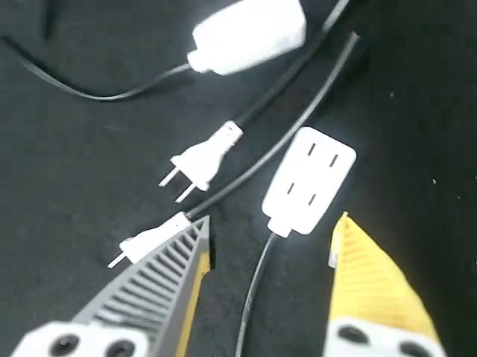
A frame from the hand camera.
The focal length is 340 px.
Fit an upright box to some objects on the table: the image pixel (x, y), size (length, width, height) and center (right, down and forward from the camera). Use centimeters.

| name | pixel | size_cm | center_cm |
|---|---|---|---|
| white electrical plug | [315, 165] | [5.4, 2.9, 2.0] | [3.2, 0.4, 17.2] |

